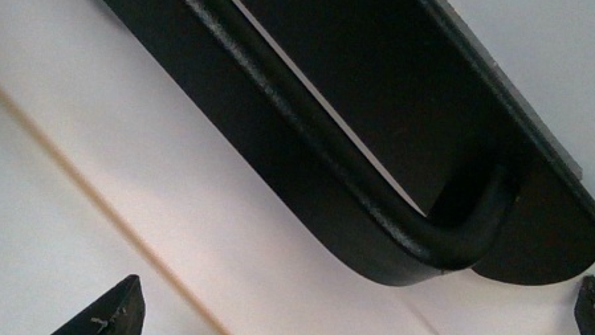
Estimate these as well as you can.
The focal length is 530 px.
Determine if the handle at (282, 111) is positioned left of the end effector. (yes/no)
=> yes
